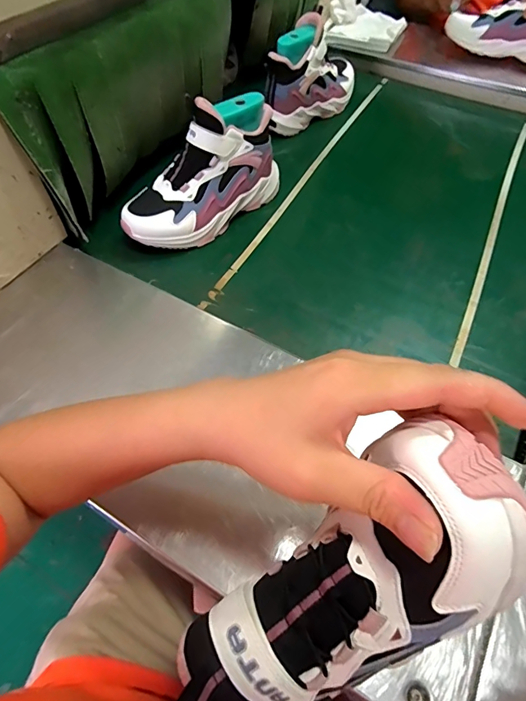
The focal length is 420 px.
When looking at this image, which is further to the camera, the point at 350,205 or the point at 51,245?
the point at 350,205

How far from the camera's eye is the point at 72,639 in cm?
47.4

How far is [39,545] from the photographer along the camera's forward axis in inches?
40.17

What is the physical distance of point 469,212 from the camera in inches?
38.34

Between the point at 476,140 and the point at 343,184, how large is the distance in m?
0.304

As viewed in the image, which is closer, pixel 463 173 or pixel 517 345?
pixel 517 345

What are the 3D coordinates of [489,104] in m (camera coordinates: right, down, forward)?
(0.489, -0.531, 0.895)

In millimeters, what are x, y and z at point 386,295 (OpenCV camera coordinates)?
(166, -75, 565)

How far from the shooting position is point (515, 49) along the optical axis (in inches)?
33.27

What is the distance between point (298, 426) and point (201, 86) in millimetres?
691

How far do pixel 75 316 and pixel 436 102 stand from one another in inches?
35.80

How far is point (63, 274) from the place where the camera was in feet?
1.789

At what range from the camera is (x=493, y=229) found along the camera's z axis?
0.643 meters

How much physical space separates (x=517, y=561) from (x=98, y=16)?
2.097 ft

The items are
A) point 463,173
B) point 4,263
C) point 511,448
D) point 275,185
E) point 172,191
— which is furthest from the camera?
point 463,173

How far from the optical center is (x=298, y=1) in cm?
82.6

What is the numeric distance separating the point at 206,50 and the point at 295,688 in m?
0.778

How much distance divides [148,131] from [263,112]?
18.5cm

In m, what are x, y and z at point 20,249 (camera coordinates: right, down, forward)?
(-0.307, -0.129, 0.528)

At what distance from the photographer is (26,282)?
54.3 cm

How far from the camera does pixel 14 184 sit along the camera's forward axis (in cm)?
48.6

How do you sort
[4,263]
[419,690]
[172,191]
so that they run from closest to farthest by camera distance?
[419,690] → [4,263] → [172,191]
